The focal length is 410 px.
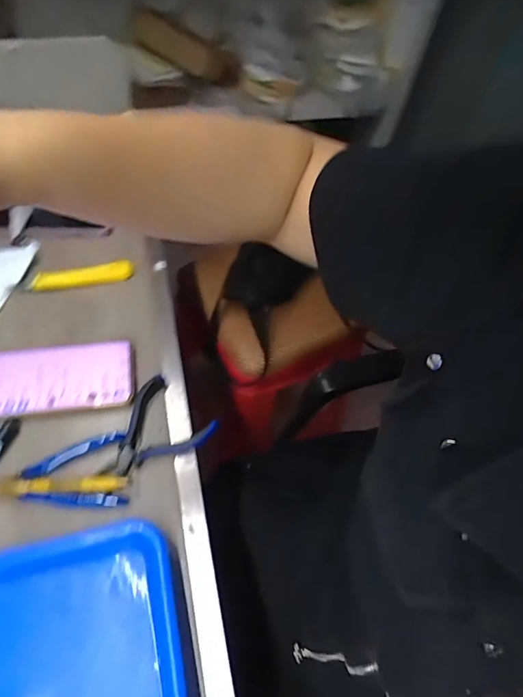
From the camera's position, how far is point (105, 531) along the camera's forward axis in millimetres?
302

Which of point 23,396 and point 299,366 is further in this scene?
point 299,366

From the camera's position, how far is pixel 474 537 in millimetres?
173

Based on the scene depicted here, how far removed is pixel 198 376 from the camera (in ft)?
2.396

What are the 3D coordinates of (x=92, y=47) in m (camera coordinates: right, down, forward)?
(-0.231, -0.404, 0.567)

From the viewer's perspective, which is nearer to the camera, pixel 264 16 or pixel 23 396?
pixel 23 396

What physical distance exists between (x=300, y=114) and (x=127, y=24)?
1.795ft

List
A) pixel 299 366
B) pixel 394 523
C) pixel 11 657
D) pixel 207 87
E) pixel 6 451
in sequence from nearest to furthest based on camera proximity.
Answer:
pixel 394 523 < pixel 11 657 < pixel 6 451 < pixel 299 366 < pixel 207 87

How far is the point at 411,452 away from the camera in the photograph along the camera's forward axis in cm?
20.6

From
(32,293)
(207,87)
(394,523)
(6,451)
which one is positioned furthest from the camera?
(207,87)

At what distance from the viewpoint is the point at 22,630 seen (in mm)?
278

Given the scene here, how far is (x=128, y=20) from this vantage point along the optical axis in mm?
1184

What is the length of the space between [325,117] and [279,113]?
14.2 centimetres

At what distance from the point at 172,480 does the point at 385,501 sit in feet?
0.684

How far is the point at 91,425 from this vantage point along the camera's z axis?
38.5 cm

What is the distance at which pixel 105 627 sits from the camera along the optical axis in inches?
11.30

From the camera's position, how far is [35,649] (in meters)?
0.275

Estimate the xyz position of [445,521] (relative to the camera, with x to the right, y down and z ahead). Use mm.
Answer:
(82, 79, 183)

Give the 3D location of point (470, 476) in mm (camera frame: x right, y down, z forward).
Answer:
(91, 57, 181)

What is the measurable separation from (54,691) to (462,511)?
1.016 ft

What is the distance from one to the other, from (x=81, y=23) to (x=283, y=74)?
0.590 metres

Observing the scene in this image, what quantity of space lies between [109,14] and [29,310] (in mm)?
1127

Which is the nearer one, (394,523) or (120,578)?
(394,523)
